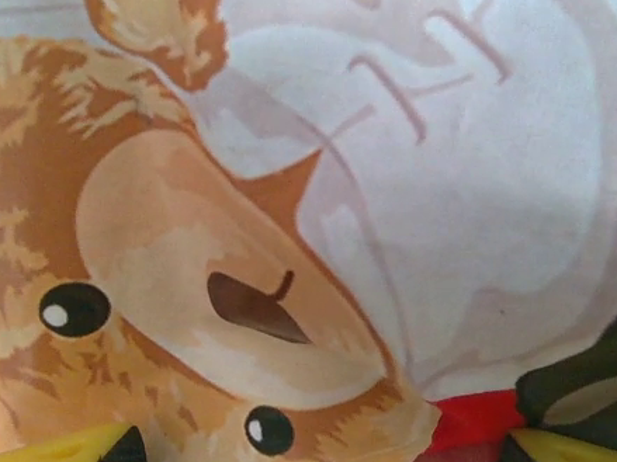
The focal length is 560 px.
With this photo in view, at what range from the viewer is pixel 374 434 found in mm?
87

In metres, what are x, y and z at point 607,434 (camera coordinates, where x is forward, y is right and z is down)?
(0.079, 0.044, 0.030)

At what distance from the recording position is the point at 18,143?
0.289ft

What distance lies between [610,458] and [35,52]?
10.3 cm

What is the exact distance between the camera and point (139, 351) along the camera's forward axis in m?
0.098

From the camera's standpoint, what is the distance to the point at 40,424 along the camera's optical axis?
0.330ft

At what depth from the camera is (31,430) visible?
0.101m

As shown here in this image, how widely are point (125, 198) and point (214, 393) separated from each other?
1.46 inches

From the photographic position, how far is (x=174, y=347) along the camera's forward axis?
0.095 m

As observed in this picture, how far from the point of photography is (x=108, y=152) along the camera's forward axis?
0.294 ft

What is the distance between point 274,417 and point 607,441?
52 millimetres

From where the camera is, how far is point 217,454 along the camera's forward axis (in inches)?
3.81

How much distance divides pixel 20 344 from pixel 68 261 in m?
0.018

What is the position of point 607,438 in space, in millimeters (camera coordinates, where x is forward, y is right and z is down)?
(80, 44, 31)

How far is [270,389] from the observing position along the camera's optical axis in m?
0.091

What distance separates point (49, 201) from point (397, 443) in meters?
0.069

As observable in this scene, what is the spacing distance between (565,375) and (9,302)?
0.091 metres

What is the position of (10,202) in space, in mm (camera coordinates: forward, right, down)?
(90, -48, -5)
